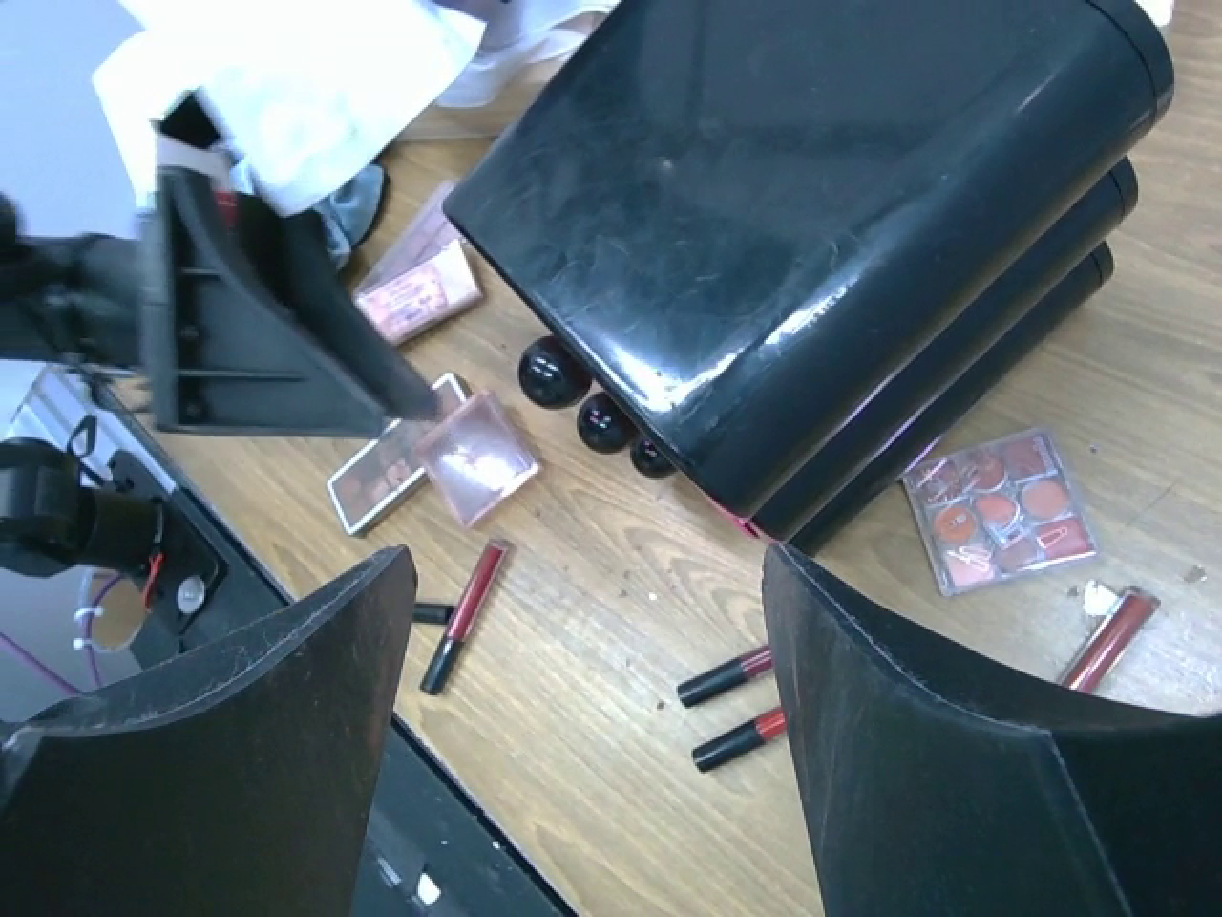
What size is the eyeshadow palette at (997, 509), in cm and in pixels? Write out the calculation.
Actual size ~ 6.4 cm
Edge pixels: (979, 445), (1017, 575)
Size in pixels = sqrt((1017 - 979)**2 + (575 - 445)**2) = 135 px
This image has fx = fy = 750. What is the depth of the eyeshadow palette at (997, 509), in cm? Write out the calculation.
Distance = focal length * actual size / size in pixels = 750 * 6.4 / 135 = 35.6 cm
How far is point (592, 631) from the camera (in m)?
0.439
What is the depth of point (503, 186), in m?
0.300
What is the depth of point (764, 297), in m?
0.240
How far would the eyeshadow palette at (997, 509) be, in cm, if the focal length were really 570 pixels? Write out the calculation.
Distance = focal length * actual size / size in pixels = 570 * 6.4 / 135 = 27.0 cm
